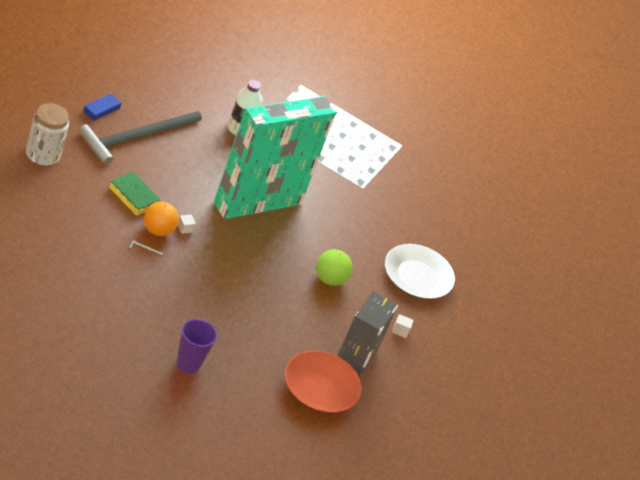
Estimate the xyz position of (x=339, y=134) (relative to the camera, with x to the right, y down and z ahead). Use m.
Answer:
(0.048, -0.257, 4.781)

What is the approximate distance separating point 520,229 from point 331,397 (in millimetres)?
809

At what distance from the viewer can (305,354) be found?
13.758ft

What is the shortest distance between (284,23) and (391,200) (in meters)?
0.642

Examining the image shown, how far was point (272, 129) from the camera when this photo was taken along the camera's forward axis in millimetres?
4297

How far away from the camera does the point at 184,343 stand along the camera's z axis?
4.042 metres

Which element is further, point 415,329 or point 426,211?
point 426,211

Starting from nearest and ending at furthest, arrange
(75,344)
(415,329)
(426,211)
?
(75,344), (415,329), (426,211)

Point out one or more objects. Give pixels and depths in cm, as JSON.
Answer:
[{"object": "bottle", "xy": [243, 101], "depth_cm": 460.6}, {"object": "cup", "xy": [195, 345], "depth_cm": 402.6}]

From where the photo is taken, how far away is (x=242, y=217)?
176.35 inches

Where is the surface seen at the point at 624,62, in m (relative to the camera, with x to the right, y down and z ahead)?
(0.828, -0.483, 5.330)

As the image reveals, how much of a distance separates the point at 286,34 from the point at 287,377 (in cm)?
118.8

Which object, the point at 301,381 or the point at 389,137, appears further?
the point at 389,137

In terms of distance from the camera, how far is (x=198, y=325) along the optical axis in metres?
4.085

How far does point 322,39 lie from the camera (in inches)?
197.85

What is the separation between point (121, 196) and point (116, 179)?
0.043m

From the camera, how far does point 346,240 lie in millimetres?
4524

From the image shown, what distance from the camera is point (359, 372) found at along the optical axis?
4.221 meters
